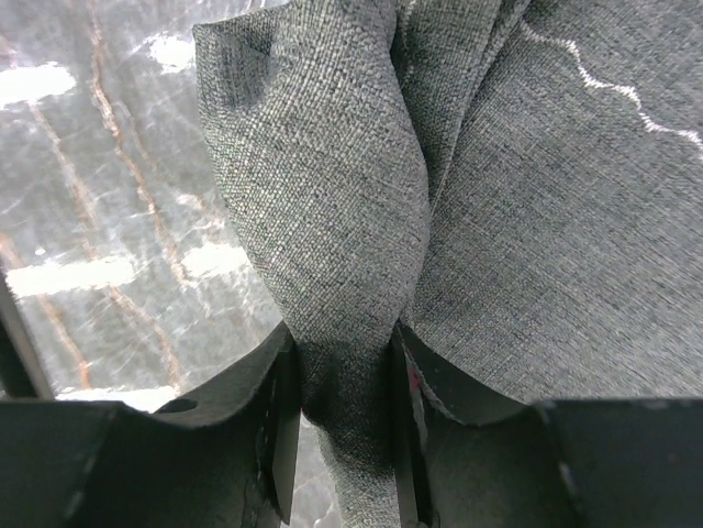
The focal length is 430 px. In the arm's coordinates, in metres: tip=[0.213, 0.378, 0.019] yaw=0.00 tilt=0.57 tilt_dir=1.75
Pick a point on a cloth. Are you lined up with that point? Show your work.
Cloth: at (475, 171)
Spot straight below the gripper: (343, 325)
Offset right in the image ≈ 0.041 m
Offset up in the image ≈ 0.052 m
Image right, in the arm's axes = (cos(yaw), sin(yaw)) = (cos(0.00), sin(0.00)) = (1.000, 0.000)
Image up, in the arm's axes = (-sin(yaw), cos(yaw)) = (0.000, 1.000)
Move = offset right · image right + offset up · image up = 0.041 · (1.000, 0.000) + 0.052 · (0.000, 1.000) = (0.041, 0.052) m
Target = tip + move = (0.213, 0.378) + (0.041, 0.052) = (0.254, 0.430) m
Length of the move = √(0.041² + 0.052²) = 0.066 m
Lined up (within 0.02 m)? 0.066 ≥ 0.02, so no
